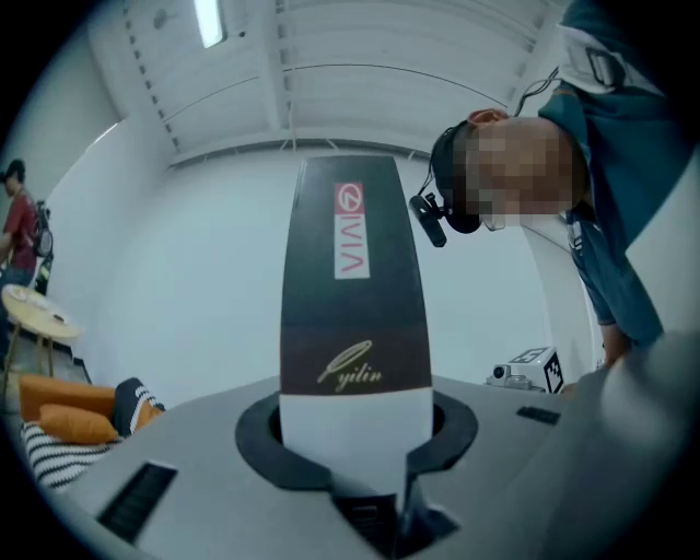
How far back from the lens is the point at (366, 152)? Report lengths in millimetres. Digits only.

1170

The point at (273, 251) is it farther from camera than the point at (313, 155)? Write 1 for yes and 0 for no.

0

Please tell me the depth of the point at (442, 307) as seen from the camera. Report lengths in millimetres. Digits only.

632

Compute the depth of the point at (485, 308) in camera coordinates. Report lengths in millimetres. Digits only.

624

